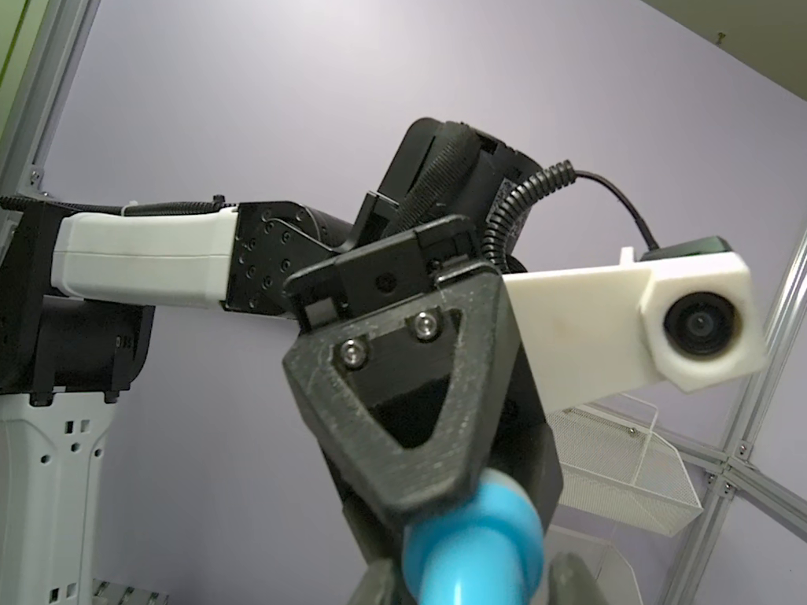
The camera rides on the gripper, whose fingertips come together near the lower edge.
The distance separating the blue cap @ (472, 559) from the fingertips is 1.4 cm.
